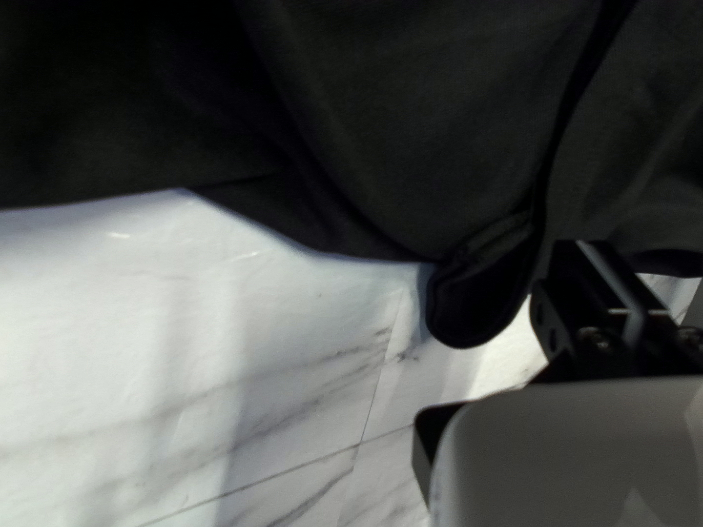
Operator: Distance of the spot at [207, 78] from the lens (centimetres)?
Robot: 10.8 centimetres
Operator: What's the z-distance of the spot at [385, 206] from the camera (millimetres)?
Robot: 143 millimetres
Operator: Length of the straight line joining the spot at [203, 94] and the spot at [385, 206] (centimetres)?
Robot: 5.6 centimetres
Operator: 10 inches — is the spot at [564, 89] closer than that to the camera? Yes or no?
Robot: Yes
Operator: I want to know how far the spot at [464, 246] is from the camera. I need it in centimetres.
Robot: 17.6 centimetres
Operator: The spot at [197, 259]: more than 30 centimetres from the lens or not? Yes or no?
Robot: No
